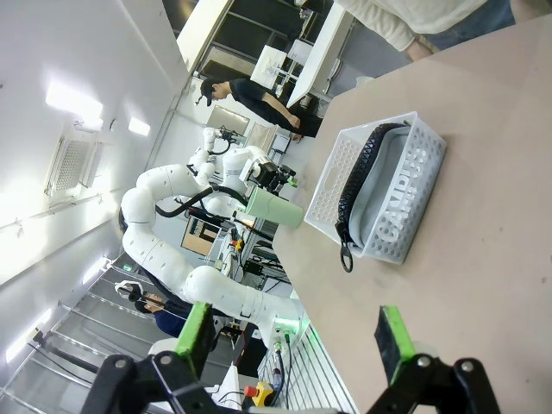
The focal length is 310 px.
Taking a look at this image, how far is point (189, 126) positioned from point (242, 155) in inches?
175.89

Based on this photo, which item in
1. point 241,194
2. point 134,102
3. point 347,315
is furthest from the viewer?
point 134,102

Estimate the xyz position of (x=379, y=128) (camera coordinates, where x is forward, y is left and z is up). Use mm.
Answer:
(418, -146, 120)

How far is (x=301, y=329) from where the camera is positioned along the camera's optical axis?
91.2cm

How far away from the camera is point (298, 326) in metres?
0.942

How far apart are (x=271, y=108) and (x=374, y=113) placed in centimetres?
190.0

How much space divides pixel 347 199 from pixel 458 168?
15.9cm

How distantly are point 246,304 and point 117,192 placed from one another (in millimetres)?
4302

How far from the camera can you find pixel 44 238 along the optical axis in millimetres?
2691

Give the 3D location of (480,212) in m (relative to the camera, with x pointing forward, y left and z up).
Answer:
(0.300, -0.231, 0.001)

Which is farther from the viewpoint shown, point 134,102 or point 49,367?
point 134,102

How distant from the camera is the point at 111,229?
4.666 meters

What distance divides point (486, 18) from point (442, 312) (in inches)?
21.29

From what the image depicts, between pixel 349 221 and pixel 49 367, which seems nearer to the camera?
pixel 349 221

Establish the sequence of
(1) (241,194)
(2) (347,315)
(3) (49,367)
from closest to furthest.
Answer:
(2) (347,315) → (1) (241,194) → (3) (49,367)

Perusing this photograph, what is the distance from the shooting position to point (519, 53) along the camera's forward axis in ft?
0.879

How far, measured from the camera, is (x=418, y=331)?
0.332 metres

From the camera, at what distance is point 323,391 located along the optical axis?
0.564 meters

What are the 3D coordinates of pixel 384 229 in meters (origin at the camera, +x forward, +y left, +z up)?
(0.396, -0.142, -0.022)

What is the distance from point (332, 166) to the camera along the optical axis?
2.182 feet

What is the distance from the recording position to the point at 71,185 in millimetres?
2968

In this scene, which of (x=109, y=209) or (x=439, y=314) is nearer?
(x=439, y=314)

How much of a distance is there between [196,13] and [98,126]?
299.8 cm
